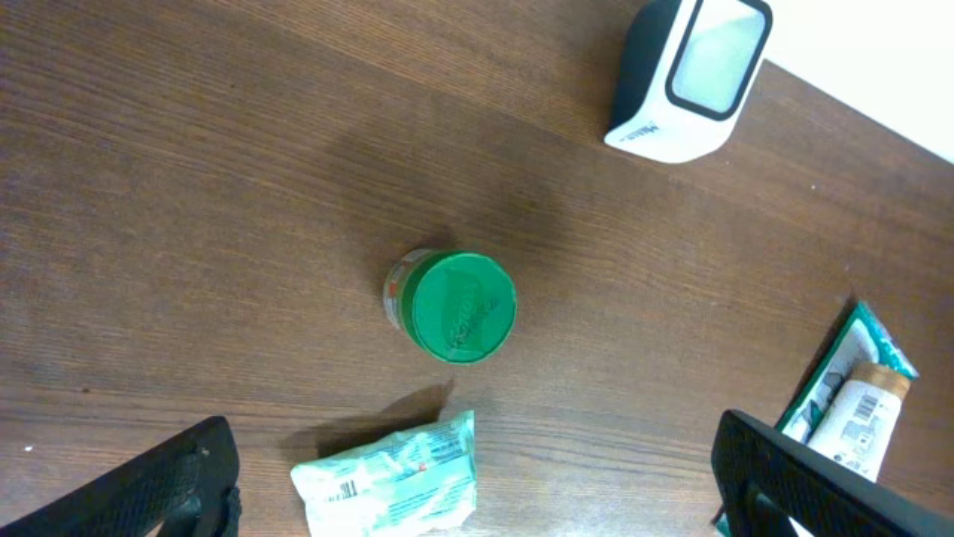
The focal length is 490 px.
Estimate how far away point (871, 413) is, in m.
0.496
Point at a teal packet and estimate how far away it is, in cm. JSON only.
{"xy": [862, 343], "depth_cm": 54.4}
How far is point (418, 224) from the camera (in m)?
0.351
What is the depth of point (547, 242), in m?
0.394
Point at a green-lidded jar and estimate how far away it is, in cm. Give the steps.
Location: (449, 288)
Opposite edges: (446, 361), (453, 251)
Size in the image = √((453 - 446)² + (361 - 251)²) = 110 px
Physical size ≈ 6.4 cm
Depth = focal length × physical size / size in the image = 490 × 6.4 / 110 = 28.5 cm
